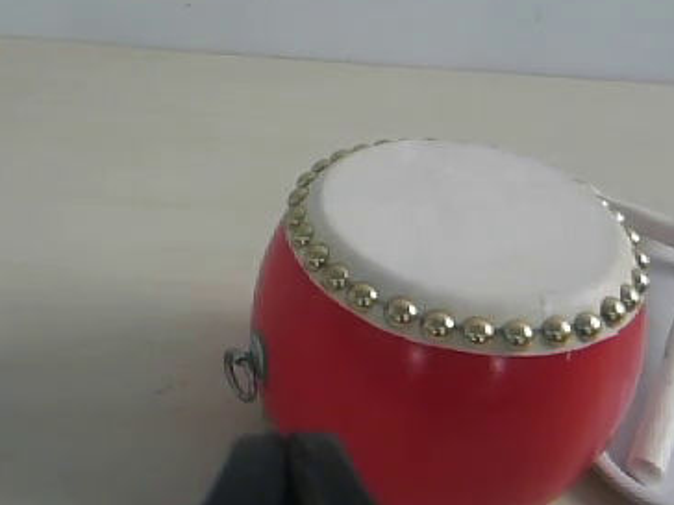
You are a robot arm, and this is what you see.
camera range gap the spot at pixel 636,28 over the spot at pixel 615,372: 39.6 centimetres
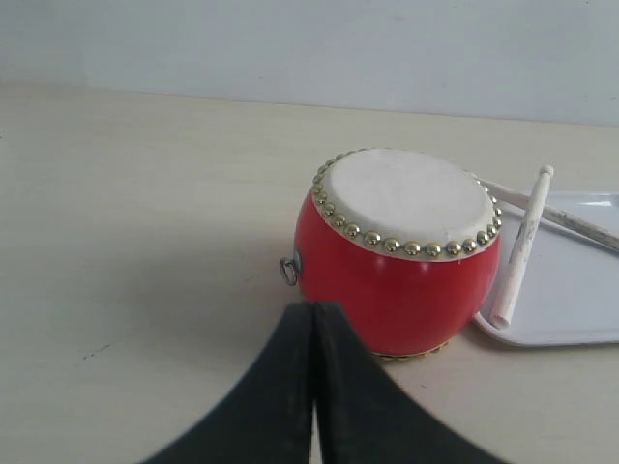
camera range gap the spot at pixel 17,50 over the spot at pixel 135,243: 21.6 centimetres
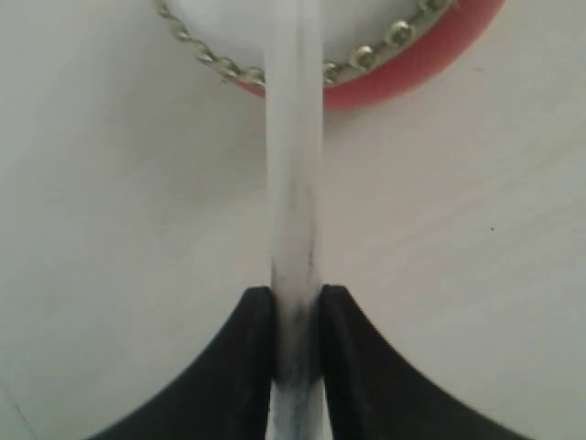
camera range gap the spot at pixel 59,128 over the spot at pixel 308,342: 22.8 centimetres
